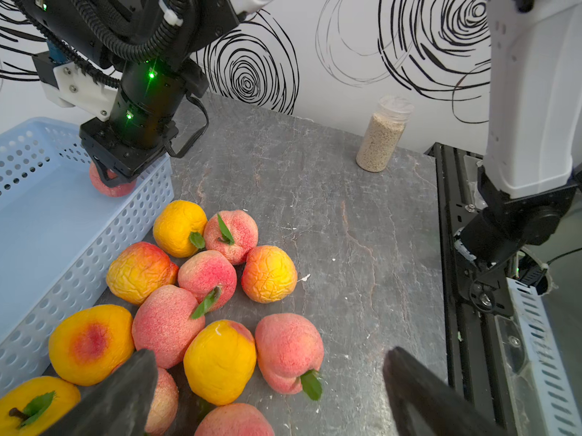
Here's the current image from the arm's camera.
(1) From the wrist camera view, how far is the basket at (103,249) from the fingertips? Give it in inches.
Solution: Approximately 9.9 in.
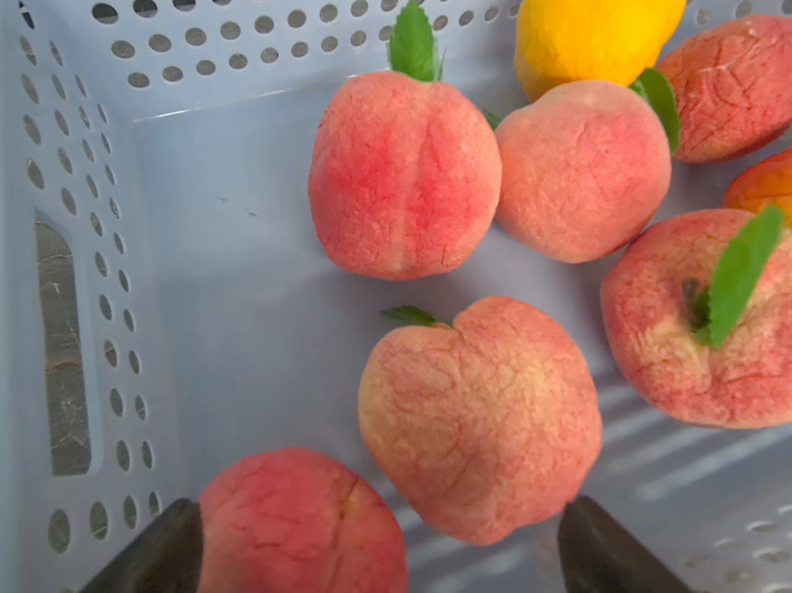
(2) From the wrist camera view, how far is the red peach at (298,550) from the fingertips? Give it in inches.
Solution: Approximately 1.1 in.
